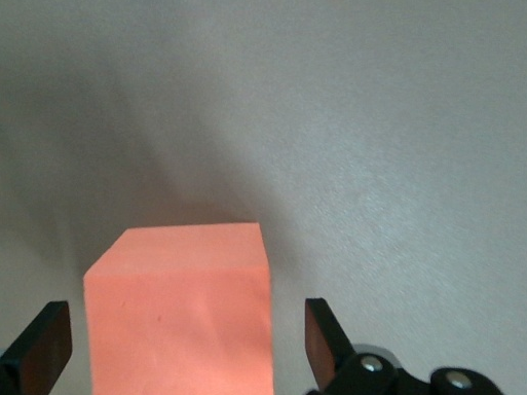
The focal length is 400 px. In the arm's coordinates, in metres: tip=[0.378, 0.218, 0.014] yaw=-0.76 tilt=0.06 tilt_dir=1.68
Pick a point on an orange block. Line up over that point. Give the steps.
Orange block: pixel (179, 308)
Going straight down, the gripper lands at: (188, 305)
Offset right in the picture ≈ 0.001 m
Offset up in the picture ≈ 0.015 m
Picture right, in the arm's axes = (cos(yaw), sin(yaw)) = (cos(-0.76), sin(-0.76)) = (0.725, -0.689)
Picture up, in the arm's axes = (-sin(yaw), cos(yaw)) = (0.689, 0.725)
Move = offset right · picture right + offset up · picture up = 0.001 · (0.725, -0.689) + 0.015 · (0.689, 0.725) = (0.011, 0.010) m
Goal = tip + move = (0.378, 0.218) + (0.011, 0.010) = (0.389, 0.228) m
Length of the move = √(0.011² + 0.010²) = 0.015 m
Lined up to begin with (within 0.02 m)? 0.015 < 0.02, so yes
